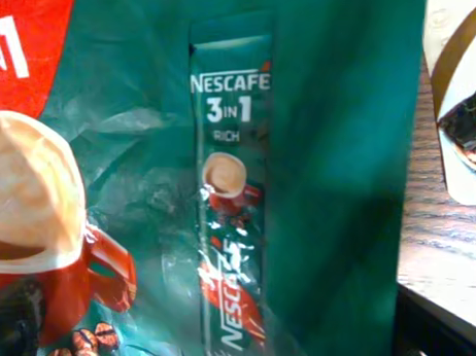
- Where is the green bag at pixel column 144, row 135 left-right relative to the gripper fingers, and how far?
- left: 13 mm
